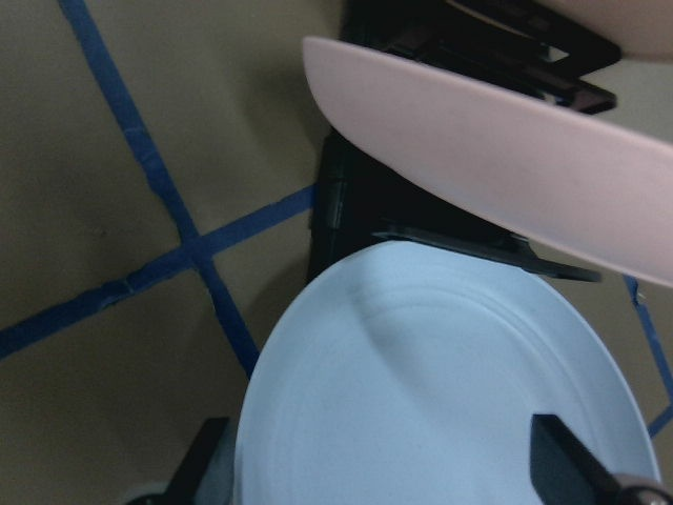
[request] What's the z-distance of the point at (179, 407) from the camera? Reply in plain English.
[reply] Looking through the camera, the point at (179, 407) is about 8.4 inches away.
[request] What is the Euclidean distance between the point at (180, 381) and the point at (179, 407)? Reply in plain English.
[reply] The Euclidean distance from the point at (180, 381) to the point at (179, 407) measures 0.4 inches.
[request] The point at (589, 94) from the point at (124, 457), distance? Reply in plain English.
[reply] The real-world distance between the point at (589, 94) and the point at (124, 457) is approximately 10.1 inches.
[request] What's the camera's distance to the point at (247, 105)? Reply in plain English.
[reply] From the lens, the point at (247, 105) is about 9.1 inches away.
